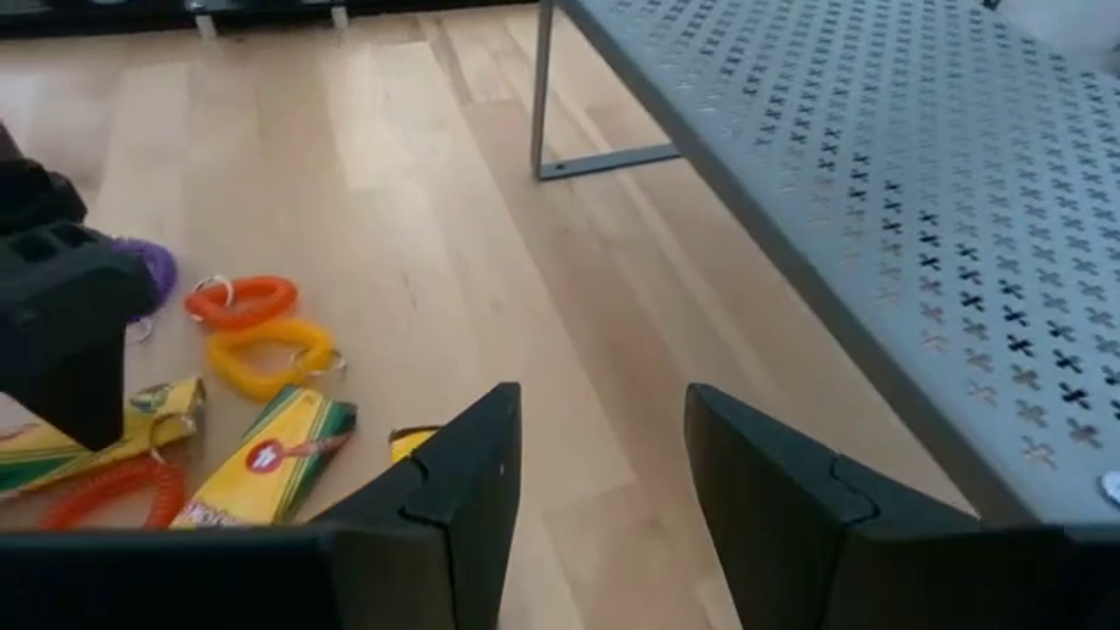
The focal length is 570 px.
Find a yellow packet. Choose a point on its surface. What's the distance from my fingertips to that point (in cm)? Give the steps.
Where the fingertips would meet: at (612, 408), depth ≈ 10.9 cm
Yellow packet: at (258, 487), depth ≈ 22.6 cm
Ahead = object depth - fingertip depth = 22.6 - 10.9 = 11.7 cm
Right of the fingertips ≈ -13.0 cm
Down from the fingertips ≈ 5.2 cm
Distance = √(ahead² + right² + down²) = √(11.7² + (-13.0)² + 5.2²) = 18.2 cm
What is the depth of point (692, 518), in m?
0.249
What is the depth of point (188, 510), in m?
0.221
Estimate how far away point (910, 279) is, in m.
0.161
